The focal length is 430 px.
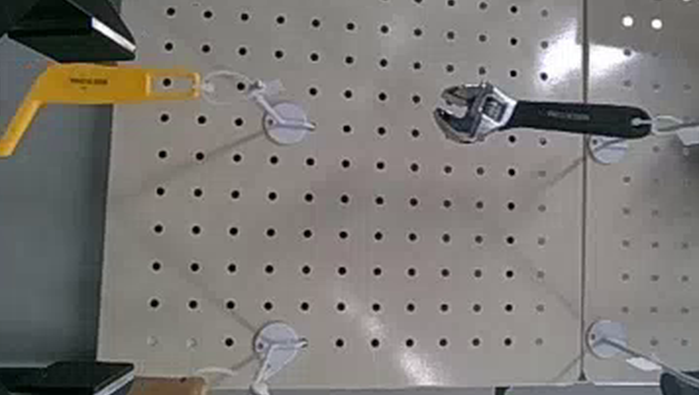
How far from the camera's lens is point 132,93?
0.825 ft

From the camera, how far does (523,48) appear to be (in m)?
0.379

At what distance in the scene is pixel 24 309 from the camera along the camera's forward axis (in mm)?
335

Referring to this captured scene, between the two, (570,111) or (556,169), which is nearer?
(570,111)

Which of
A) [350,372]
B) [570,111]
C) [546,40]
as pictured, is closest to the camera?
[570,111]

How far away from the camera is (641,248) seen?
38.1cm

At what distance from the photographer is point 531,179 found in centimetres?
37.1

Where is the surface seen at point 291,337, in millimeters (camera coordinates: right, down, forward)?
(-46, 110, 329)

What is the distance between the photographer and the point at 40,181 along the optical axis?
13.57 inches

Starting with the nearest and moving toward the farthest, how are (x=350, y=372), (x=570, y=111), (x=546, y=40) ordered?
(x=570, y=111) → (x=350, y=372) → (x=546, y=40)

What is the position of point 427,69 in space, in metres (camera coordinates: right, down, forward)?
(0.065, -0.108, 0.365)

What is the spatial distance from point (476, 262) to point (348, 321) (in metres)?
0.118

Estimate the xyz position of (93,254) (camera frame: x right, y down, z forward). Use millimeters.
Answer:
(-213, 48, 345)

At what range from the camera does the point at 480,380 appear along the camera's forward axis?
35.1 centimetres

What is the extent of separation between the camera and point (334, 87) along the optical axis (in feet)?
1.157

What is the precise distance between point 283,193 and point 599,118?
0.231 meters

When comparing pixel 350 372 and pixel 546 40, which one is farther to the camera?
pixel 546 40

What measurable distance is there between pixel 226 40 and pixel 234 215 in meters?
0.142

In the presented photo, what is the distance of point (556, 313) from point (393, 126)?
213 mm

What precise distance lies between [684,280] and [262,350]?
37.7 centimetres

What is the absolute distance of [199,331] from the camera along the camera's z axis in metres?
0.322

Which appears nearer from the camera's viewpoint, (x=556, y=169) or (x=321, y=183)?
(x=321, y=183)

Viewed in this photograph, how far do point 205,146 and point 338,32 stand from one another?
0.474 feet
